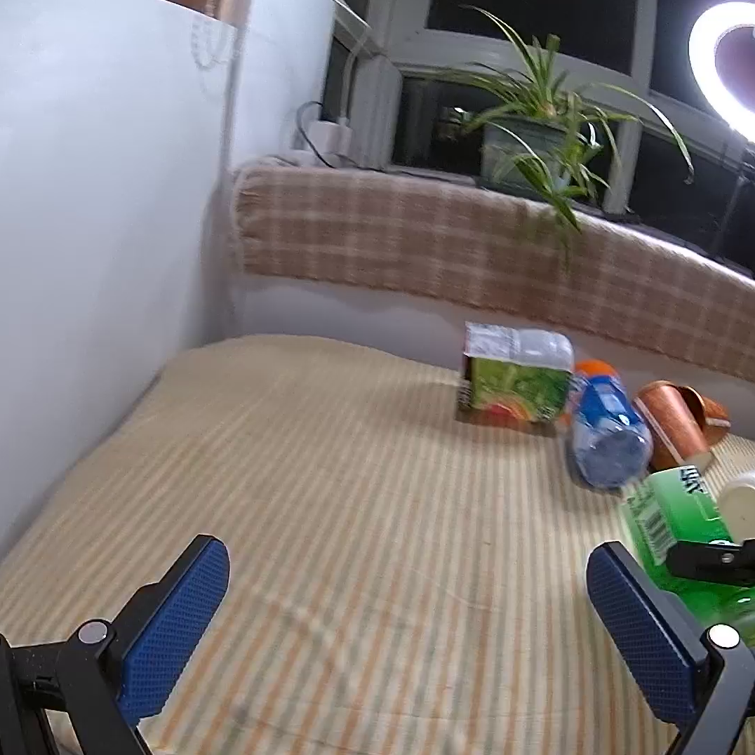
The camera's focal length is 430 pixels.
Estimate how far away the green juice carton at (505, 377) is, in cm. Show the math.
Real span ≈ 9.3 cm
Endpoints: (461, 372), (570, 385)
Apparent span = √((570 - 461)² + (385 - 372)²) = 110 px
Distance = focal length × real span / apparent span = 430 × 9.3 / 110 = 36.4 cm
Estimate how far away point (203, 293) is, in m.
0.469
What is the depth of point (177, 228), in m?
0.383
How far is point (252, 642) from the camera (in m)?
0.179
